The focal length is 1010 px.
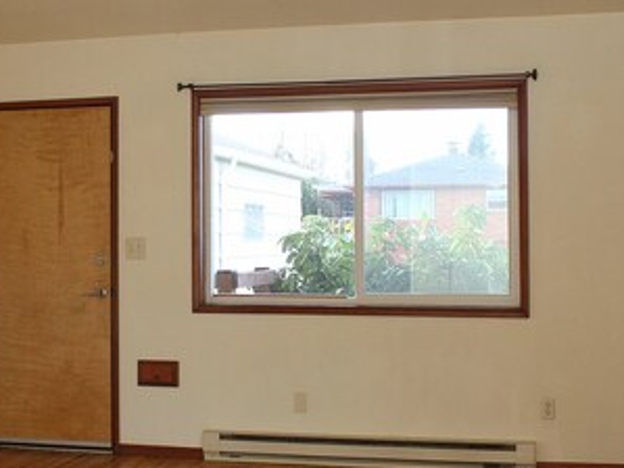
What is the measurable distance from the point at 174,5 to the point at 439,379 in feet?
7.84

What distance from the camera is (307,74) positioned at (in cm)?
561

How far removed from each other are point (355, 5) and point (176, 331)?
2.07m

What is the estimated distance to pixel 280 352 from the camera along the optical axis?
561 cm

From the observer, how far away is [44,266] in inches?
231

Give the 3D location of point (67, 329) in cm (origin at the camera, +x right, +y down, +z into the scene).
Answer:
(-143, 56, 584)

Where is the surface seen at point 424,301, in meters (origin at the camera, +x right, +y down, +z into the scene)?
(0.60, 0.37, 5.52)

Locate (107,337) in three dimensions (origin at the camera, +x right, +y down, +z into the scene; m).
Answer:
(-1.19, 0.60, 5.79)

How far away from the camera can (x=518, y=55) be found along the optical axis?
542 centimetres

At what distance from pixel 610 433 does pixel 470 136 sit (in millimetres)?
1696

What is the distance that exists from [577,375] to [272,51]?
93.7 inches

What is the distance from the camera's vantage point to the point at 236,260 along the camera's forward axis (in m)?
5.80

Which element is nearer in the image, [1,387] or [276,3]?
[276,3]

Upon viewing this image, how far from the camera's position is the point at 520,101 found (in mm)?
5406

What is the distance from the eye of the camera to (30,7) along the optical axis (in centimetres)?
497

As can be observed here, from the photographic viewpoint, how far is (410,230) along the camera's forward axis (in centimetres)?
555

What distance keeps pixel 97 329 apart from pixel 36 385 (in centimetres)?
52

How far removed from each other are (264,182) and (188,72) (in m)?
0.76

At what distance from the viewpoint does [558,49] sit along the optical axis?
5.39 metres
